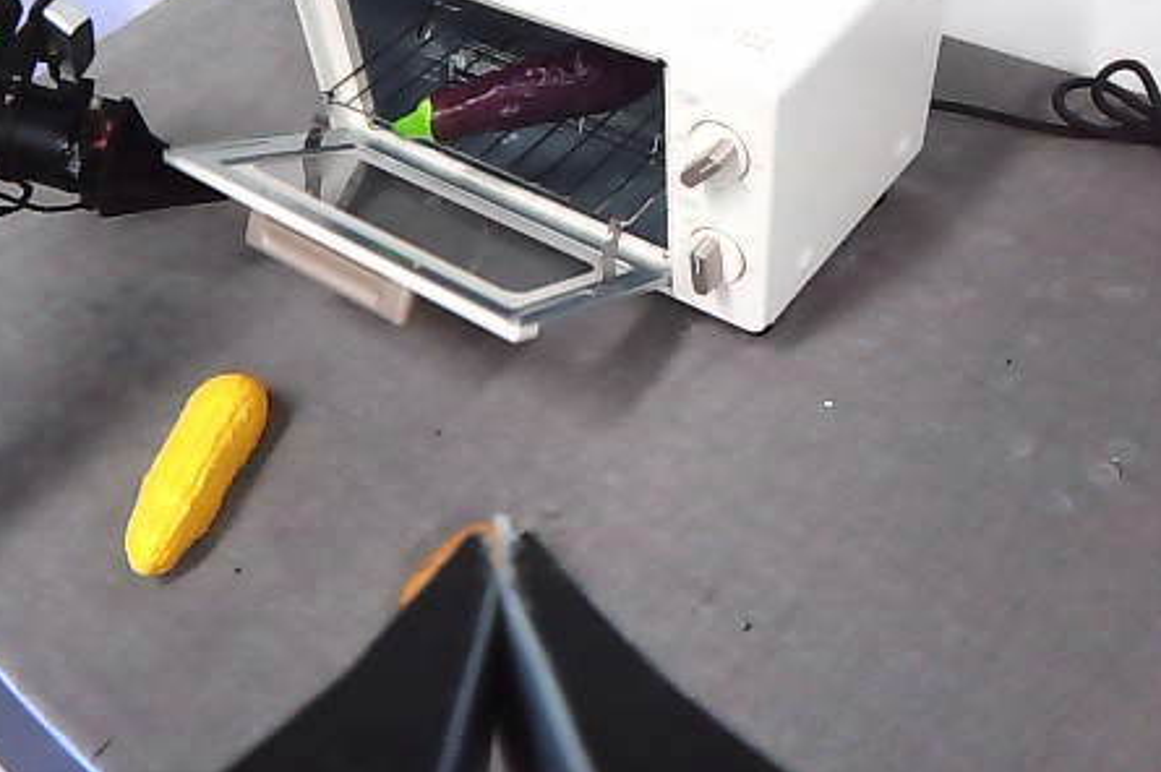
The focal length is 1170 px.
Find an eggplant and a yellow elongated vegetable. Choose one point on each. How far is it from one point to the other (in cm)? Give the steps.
Eggplant: pixel (577, 79), depth ≈ 68.5 cm
Yellow elongated vegetable: pixel (212, 442), depth ≈ 67.0 cm
Offset in the image plane ≈ 29.6 cm
Depth offset = 68.5 − 67.0 = 1.5 cm
Distance = √(offset in the image plane² + depth offset²) = √(29.6² + 1.5²) = 29.6 cm
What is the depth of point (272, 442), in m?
0.713
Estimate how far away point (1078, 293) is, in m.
0.720
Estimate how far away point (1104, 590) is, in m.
0.588
